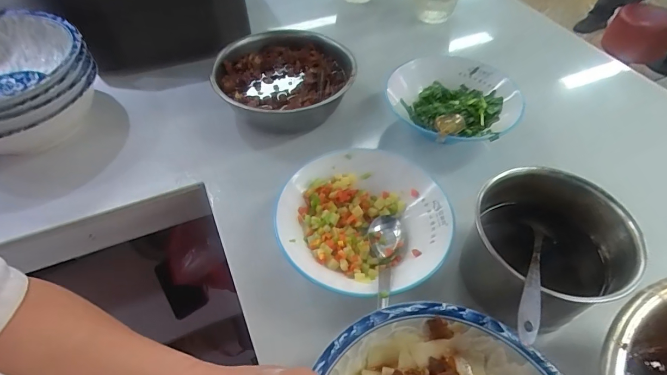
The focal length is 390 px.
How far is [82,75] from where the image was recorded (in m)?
0.560

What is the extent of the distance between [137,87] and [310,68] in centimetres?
31.7

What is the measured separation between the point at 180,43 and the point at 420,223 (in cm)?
50.9

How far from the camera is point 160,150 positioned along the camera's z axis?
0.576 m

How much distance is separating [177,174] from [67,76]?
19.1cm

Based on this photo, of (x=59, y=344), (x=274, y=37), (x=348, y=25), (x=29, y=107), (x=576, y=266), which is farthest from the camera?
(x=348, y=25)

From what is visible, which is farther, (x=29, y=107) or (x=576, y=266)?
(x=29, y=107)

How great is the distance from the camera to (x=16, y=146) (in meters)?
0.572

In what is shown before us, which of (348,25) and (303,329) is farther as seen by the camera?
(348,25)

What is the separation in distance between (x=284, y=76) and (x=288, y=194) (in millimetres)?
239

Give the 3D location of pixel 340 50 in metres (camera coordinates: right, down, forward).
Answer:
(0.011, -0.225, 0.630)

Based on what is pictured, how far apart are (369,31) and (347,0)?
0.332 feet

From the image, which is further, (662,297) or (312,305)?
(312,305)

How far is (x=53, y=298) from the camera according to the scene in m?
0.336

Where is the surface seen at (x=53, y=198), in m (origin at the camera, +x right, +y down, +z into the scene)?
(-0.374, 0.015, 0.515)

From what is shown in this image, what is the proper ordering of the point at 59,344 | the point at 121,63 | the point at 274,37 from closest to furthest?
the point at 59,344 → the point at 274,37 → the point at 121,63

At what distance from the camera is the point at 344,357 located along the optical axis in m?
0.308

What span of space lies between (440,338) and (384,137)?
345 mm

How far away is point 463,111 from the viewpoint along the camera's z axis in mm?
587

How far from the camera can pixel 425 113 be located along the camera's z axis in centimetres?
58.0

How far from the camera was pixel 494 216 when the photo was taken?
1.503ft

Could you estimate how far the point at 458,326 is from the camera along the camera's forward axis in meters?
0.334

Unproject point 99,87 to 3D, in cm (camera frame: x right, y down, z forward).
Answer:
(-41.3, -17.6, 68.1)
